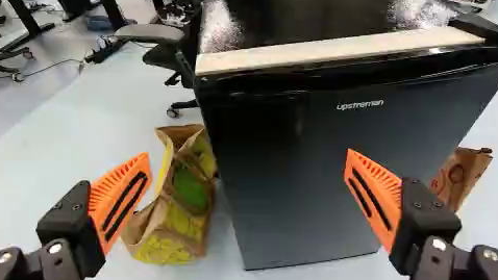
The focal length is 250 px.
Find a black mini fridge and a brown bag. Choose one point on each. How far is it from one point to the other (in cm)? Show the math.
Black mini fridge: at (322, 67), depth ≈ 33.2 cm
Brown bag: at (465, 166), depth ≈ 78.5 cm
Offset across the image ≈ 64.6 cm
Depth offset = 78.5 - 33.2 = 45.3 cm
Total distance = sqrt(offset across the image^2 + depth offset^2) = sqrt(64.6^2 + 45.3^2) = 78.9 cm
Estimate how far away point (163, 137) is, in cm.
92.2
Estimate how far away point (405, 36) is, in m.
0.368
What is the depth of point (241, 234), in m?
0.633
